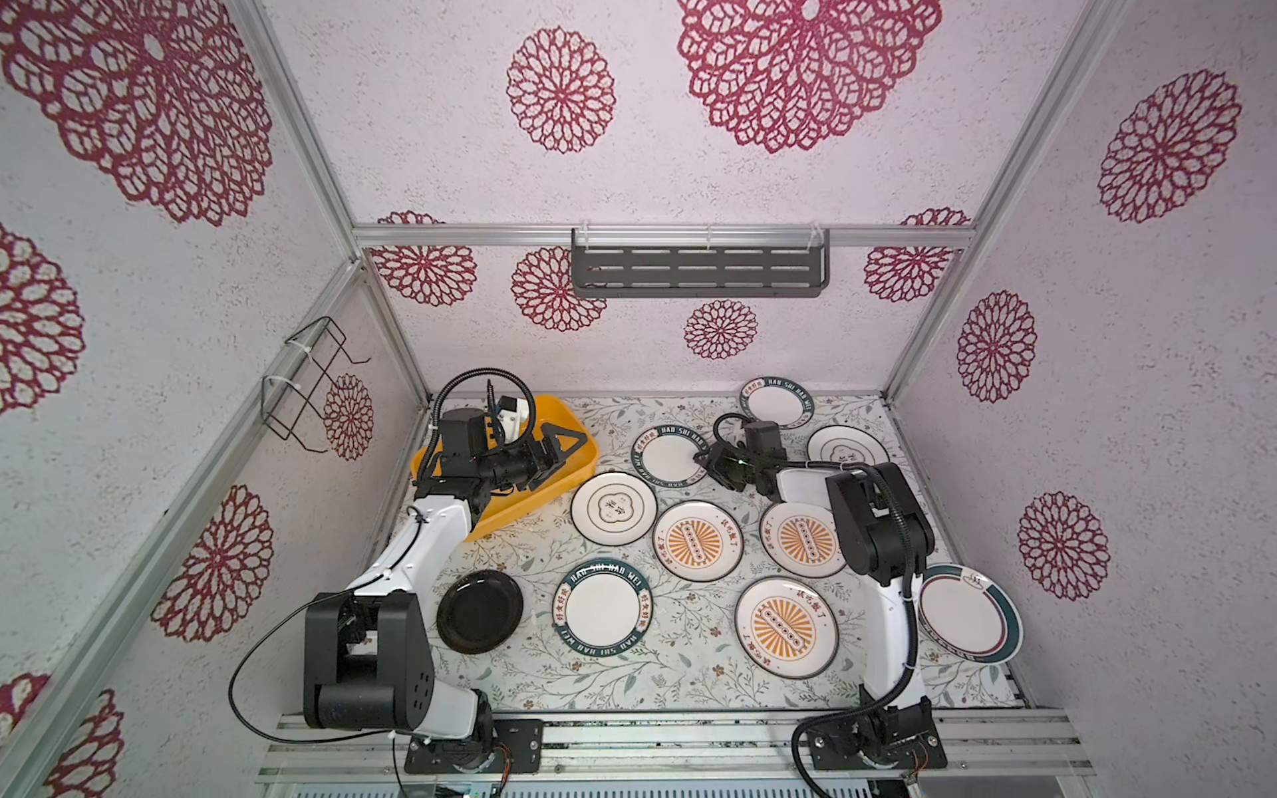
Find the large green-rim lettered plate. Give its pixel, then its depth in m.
(601, 607), 0.893 m
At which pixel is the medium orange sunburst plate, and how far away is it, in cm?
(699, 541), 97.7 cm
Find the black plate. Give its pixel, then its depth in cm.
(481, 608), 88.3 cm
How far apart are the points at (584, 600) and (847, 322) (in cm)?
84.6
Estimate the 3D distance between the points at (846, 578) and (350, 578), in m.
0.825
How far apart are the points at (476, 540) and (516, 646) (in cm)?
23.2
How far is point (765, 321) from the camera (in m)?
1.142
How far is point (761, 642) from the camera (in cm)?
85.2
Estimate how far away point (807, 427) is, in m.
1.179
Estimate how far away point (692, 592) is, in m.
0.915
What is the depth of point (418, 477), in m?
0.681
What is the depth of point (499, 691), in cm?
80.9
